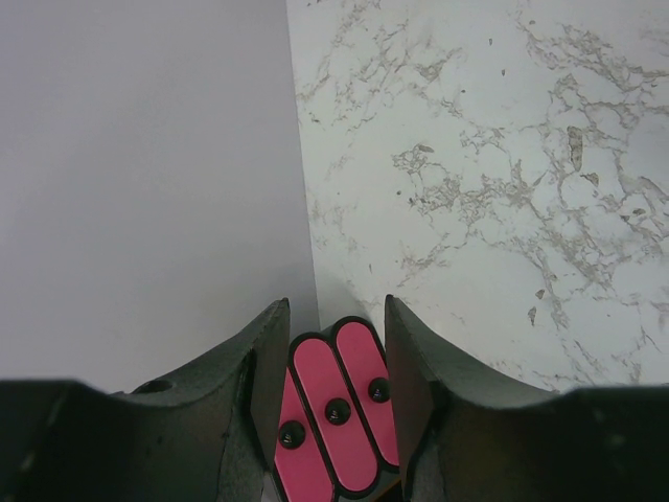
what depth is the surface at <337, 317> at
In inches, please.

About 25.2 inches.

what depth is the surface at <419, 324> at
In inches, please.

About 4.4 inches.

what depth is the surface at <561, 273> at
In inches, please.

About 10.8 inches.

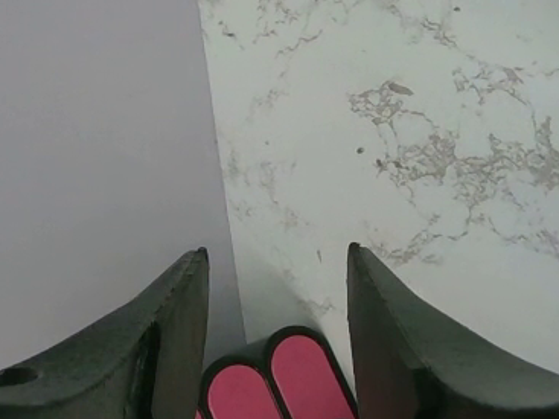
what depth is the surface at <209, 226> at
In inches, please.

About 24.9 inches.

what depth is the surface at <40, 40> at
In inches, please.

About 18.8 inches.

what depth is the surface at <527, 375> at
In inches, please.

About 2.9 inches.

